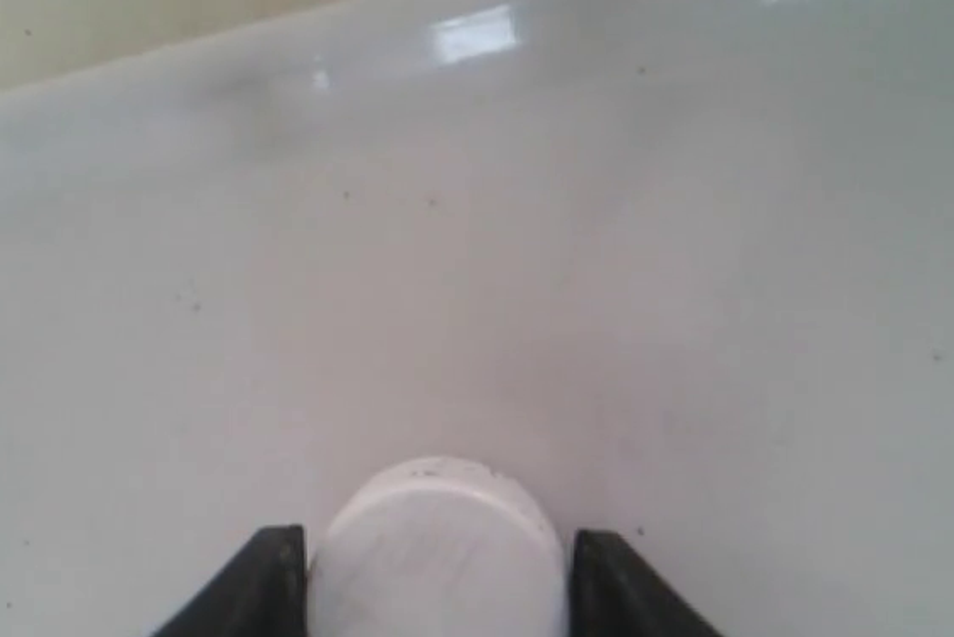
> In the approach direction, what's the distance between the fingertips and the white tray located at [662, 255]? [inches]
approx. 1.0 in
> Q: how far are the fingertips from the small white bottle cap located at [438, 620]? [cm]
approx. 1.4 cm
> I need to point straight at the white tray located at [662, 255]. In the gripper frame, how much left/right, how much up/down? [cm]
right 3.3 cm and up 4.3 cm
